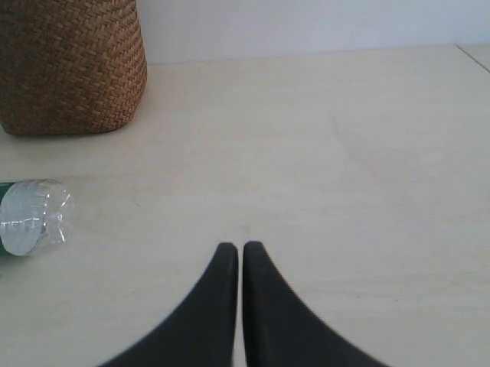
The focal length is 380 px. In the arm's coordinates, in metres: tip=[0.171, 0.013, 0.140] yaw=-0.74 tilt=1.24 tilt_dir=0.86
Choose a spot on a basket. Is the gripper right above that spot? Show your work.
Basket: pixel (70, 69)
Spot straight below the gripper: below the picture
Offset right in the picture ~ -0.192 m
Offset up in the picture ~ 0.318 m
Picture right, in the arm's axes = (cos(yaw), sin(yaw)) = (cos(-0.74), sin(-0.74)) = (0.738, -0.674)
Picture up, in the arm's axes = (-sin(yaw), cos(yaw)) = (0.674, 0.738)
Move = offset right * picture right + offset up * picture up = -0.192 * (0.738, -0.674) + 0.318 * (0.674, 0.738) = (0.073, 0.364) m
Target = tip + move = (0.171, 0.013) + (0.073, 0.364) = (0.244, 0.377) m
Distance to move = sqrt(0.073**2 + 0.364**2) = 0.371 m
Lined up (within 0.02 m)? 0.371 >= 0.02, so no
